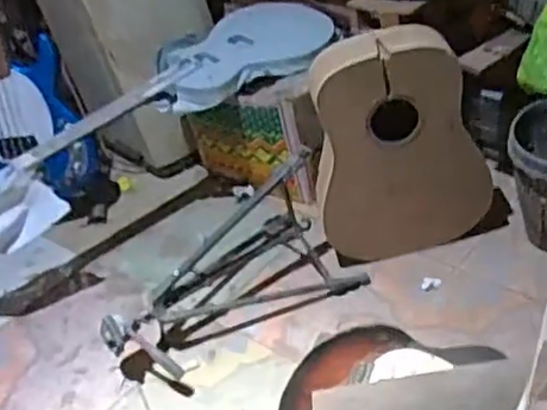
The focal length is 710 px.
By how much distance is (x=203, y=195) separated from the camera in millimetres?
1858

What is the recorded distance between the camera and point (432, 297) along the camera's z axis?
1.488m

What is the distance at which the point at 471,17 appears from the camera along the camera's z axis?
1.654m

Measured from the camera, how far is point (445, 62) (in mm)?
1349

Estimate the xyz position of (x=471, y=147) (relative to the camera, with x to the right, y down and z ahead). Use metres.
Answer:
(0.411, -0.117, 1.443)

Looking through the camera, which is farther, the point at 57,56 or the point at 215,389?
the point at 57,56

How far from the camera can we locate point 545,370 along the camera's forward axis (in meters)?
0.437

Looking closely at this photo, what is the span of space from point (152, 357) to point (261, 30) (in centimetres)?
80.3

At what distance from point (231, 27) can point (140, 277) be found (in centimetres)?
63.3

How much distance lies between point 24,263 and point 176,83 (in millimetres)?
590

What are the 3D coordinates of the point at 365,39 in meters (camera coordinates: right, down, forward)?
(0.183, -0.309, 1.386)

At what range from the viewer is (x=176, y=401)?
1437mm

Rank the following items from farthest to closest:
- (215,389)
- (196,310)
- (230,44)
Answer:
(230,44)
(196,310)
(215,389)

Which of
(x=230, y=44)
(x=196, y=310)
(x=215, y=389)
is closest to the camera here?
(x=215, y=389)

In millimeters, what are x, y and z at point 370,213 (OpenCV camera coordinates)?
(216, 20, 1547)

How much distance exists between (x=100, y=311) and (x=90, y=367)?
0.537 ft

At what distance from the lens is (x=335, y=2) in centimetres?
180.9

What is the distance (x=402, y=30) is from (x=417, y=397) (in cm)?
80.1

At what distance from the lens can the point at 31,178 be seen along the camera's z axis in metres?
1.587

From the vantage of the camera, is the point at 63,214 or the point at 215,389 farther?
the point at 63,214

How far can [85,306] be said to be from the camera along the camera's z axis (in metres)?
1.710

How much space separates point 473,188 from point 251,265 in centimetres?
52.3
